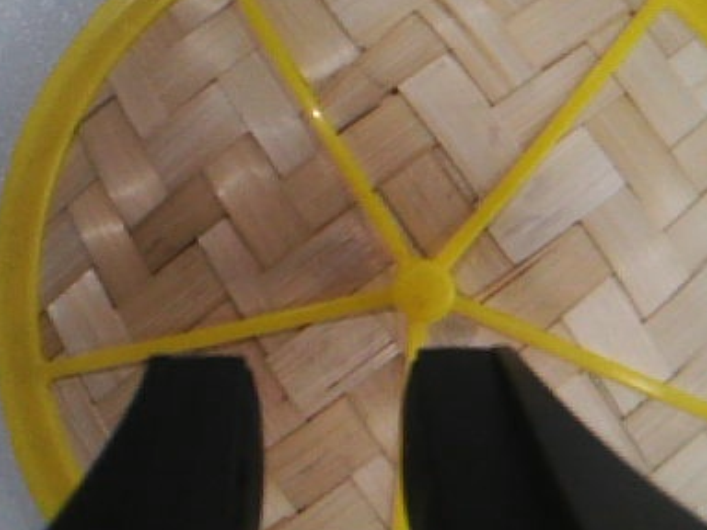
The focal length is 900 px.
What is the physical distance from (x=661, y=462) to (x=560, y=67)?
97 millimetres

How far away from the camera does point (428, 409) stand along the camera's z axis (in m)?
0.105

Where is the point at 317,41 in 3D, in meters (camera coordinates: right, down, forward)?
(-0.009, -0.055, 0.221)

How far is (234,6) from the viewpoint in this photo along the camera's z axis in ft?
0.740

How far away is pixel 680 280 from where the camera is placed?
0.730 feet

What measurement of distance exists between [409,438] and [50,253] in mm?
149

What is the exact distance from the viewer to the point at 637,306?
0.219 meters

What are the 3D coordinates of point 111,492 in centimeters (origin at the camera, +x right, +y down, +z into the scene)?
(-2.3, 2.1, 8.8)

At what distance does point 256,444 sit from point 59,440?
0.467 ft

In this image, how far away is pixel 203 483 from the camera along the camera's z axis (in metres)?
0.089

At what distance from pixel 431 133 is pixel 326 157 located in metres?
0.026

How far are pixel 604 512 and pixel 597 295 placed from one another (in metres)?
0.139

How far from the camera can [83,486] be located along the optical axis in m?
0.088

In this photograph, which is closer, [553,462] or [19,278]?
[553,462]

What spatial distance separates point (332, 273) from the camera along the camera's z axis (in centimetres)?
21.4

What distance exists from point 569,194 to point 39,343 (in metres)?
0.136

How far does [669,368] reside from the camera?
0.222m

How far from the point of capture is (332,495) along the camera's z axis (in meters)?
0.219

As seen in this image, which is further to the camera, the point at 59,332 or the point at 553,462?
the point at 59,332

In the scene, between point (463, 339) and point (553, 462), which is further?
point (463, 339)

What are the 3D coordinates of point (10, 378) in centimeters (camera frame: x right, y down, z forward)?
(-8.6, 2.8, 23.0)
